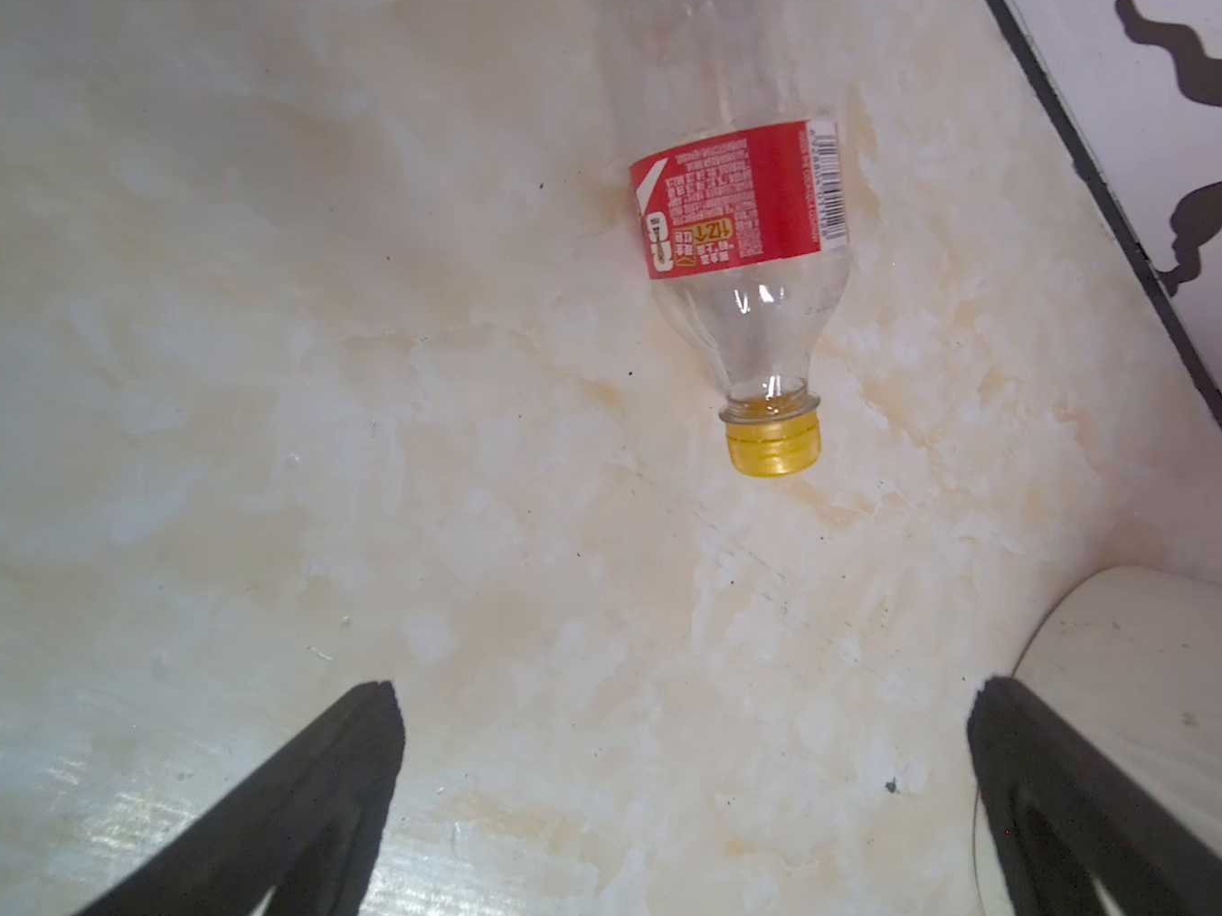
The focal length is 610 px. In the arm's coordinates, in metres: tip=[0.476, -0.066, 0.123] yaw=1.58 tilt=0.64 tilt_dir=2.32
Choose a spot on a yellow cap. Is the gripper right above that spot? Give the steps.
Yellow cap: at (776, 447)
Spot straight below the gripper: (513, 531)
Error right in the picture ≈ 0.069 m
Error up in the picture ≈ 0.026 m
Picture right, in the arm's axes = (cos(yaw), sin(yaw)) = (cos(1.58), sin(1.58)) = (-0.009, 1.000)
Picture up, in the arm's axes = (-sin(yaw), cos(yaw)) = (-1.000, -0.009)
Move = error right × picture right + error up × picture up = 0.069 × (-0.009, 1.000) + 0.026 × (-1.000, -0.009) = (-0.027, 0.069) m
Target = tip + move = (0.476, -0.066) + (-0.027, 0.069) = (0.449, 0.003) m
Distance to move = √((-0.027)² + 0.069²) = 0.074 m
Lined up (within 0.02 m)? 0.074 ≥ 0.02, so no
